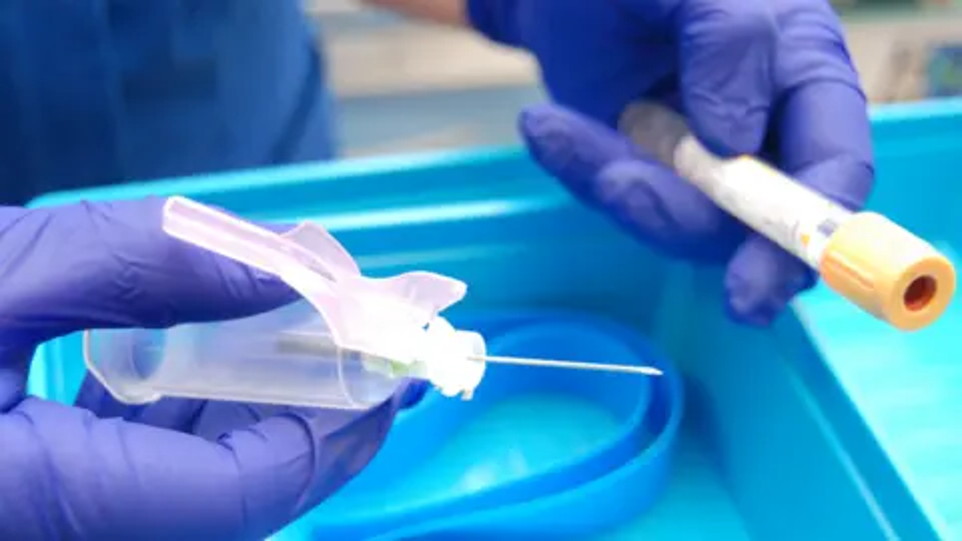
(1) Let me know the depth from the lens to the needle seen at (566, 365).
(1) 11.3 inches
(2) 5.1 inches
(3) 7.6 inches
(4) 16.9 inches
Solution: 1
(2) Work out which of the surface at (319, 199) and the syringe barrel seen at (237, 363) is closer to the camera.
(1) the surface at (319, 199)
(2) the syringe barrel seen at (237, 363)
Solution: 2
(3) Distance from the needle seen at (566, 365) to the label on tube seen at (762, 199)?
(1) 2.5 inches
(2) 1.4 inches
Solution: 1
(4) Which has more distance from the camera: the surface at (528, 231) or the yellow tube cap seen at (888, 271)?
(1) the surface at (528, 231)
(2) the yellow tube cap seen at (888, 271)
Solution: 1
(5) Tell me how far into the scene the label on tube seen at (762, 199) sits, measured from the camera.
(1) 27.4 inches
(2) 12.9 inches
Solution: 2
